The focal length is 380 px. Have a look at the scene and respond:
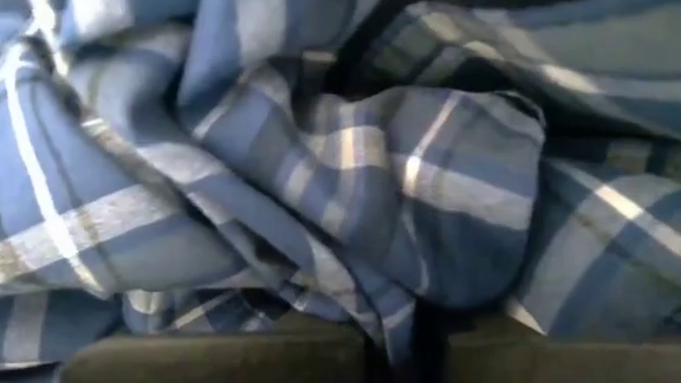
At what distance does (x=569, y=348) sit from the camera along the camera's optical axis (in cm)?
3.5

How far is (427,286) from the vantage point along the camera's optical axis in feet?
0.221

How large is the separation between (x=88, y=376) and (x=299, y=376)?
0.020 metres

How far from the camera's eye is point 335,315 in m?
0.062

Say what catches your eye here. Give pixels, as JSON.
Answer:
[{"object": "plaid shirt", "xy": [406, 316]}]

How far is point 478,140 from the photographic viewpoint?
73 mm

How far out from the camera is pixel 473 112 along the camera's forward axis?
7.5 centimetres

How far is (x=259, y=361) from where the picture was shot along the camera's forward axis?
0.116 ft

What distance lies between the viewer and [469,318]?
6.3 centimetres

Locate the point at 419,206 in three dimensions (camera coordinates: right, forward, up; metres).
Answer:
(0.014, 0.070, -0.003)

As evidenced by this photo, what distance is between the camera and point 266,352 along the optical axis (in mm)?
36

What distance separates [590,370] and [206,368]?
0.036m

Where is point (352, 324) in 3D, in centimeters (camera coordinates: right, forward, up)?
(0.2, 6.0, -2.1)
